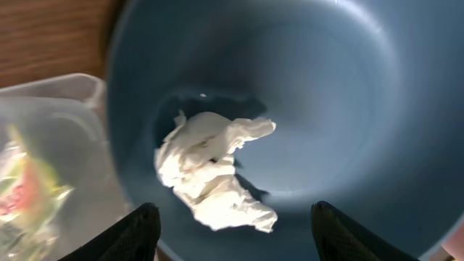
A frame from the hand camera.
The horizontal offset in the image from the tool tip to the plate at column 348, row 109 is eight centimetres right.
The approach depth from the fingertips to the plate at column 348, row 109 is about eight centimetres.
